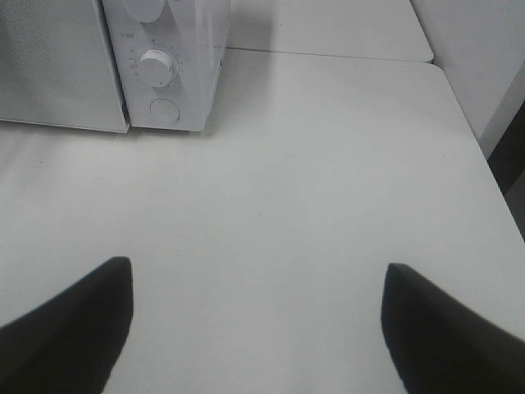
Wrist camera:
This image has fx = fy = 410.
Measured along the camera's axes, the move that sends the knob near x=157, y=70 to where the microwave near x=95, y=65 is comes to 2.9 inches left, 0.4 inches up and 0.7 inches forward.
The direction the button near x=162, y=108 must move sideways to be horizontally centred in the image is right.
